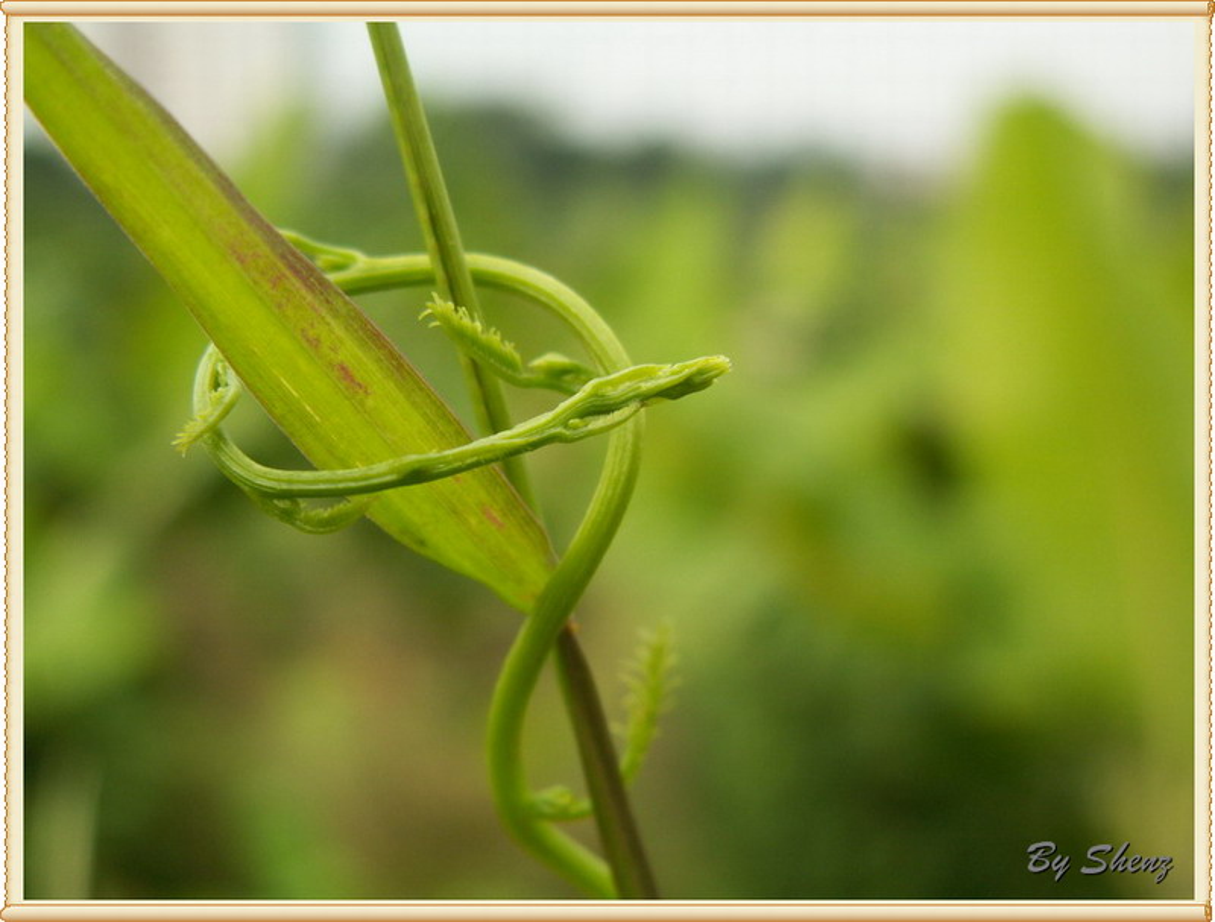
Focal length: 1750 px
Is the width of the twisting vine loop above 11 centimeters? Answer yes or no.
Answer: no
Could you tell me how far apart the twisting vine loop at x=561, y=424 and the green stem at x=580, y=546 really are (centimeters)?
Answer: 1.6 centimeters
